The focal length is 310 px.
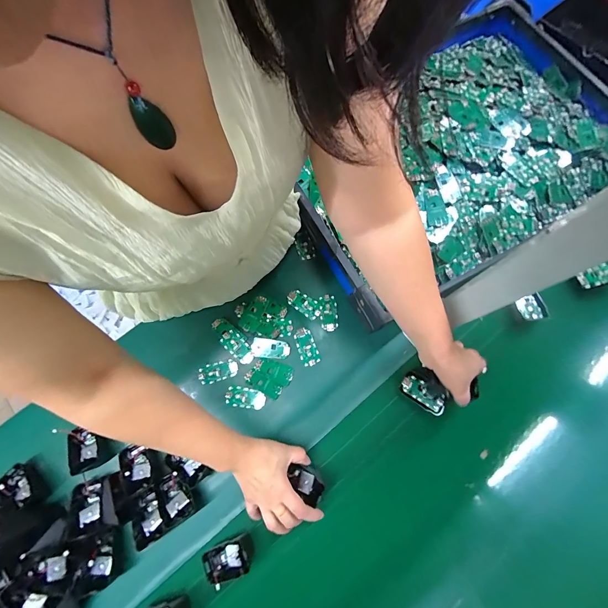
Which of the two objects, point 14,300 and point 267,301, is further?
point 267,301

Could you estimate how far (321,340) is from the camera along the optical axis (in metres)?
0.530

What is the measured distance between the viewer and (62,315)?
256mm

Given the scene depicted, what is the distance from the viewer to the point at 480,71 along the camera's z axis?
614 mm

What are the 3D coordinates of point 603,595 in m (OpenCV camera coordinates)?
(0.601, 0.583, 0.618)

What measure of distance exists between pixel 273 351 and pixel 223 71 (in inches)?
16.44

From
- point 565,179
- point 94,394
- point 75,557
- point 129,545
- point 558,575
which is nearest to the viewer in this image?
point 94,394

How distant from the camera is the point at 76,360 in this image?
267mm

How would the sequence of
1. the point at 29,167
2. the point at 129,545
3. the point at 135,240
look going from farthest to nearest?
the point at 129,545 → the point at 135,240 → the point at 29,167

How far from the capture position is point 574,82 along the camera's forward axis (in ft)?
1.949

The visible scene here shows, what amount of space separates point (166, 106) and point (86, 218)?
2.95 inches

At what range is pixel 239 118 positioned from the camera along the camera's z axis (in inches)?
6.84

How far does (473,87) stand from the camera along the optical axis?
0.598 metres

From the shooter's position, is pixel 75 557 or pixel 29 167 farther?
pixel 75 557

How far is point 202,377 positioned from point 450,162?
567 millimetres

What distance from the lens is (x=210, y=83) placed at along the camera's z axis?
0.524ft

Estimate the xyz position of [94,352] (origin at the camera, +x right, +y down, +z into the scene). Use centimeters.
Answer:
(-19.4, 4.5, 28.6)

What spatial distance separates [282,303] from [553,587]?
868mm

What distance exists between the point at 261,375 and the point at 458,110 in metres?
0.610

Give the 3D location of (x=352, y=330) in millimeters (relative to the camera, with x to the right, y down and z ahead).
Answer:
(84, 46, 536)

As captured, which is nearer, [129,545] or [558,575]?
[129,545]

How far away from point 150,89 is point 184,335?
43.4 centimetres

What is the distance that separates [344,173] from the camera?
268 millimetres
